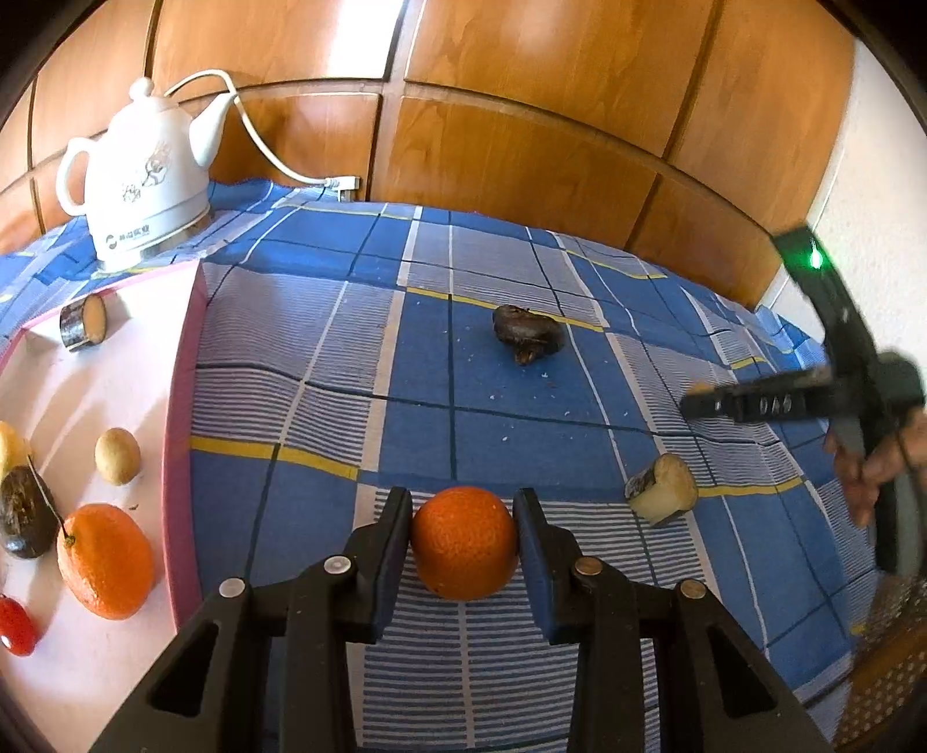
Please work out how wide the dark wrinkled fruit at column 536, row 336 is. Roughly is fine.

approximately 4 cm

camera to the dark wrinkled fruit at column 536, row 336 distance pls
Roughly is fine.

approximately 21 cm

